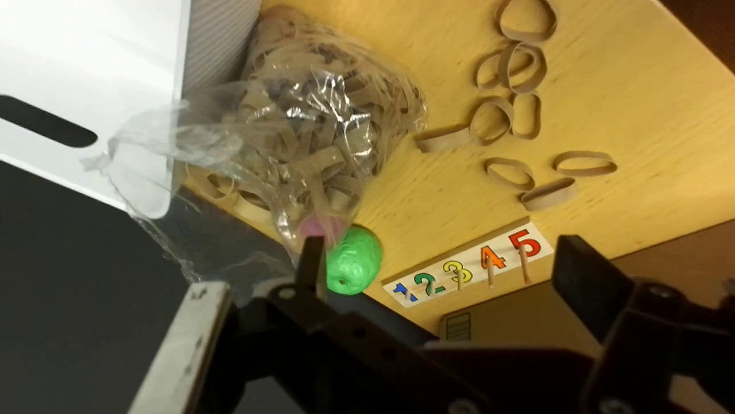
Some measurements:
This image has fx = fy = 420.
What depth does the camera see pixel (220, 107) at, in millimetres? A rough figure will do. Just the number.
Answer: 266
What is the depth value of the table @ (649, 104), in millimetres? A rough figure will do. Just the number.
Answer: 362
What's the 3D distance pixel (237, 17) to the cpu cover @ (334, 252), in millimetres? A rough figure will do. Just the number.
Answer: Cpu cover not visible
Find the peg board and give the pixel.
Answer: (468, 267)
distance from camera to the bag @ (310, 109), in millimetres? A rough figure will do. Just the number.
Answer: 266
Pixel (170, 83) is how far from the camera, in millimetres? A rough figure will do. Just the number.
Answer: 442
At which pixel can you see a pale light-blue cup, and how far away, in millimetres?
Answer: Not visible
